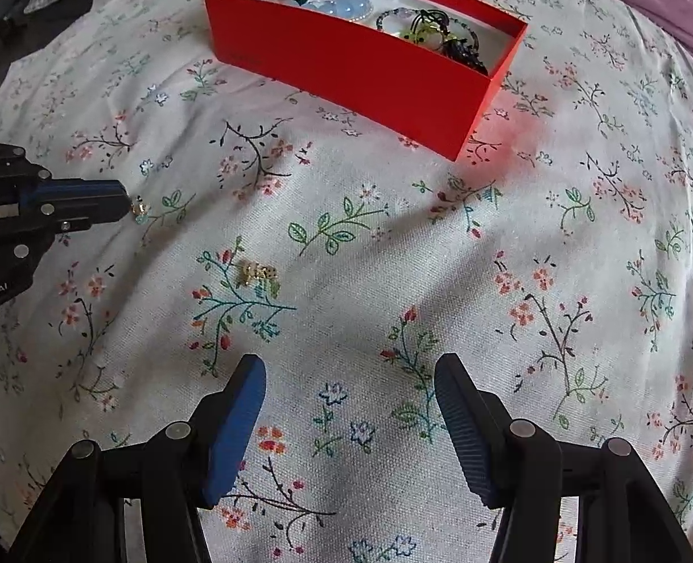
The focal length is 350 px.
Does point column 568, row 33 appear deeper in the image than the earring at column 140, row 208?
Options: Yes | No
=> Yes
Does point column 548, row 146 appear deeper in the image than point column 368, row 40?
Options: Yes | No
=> Yes
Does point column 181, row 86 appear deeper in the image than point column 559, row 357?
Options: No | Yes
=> Yes
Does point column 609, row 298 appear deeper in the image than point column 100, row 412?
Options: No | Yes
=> Yes
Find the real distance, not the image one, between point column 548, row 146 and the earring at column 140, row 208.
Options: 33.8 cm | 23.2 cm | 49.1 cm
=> 23.2 cm
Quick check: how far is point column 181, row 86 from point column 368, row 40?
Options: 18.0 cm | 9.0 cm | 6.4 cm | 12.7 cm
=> 12.7 cm
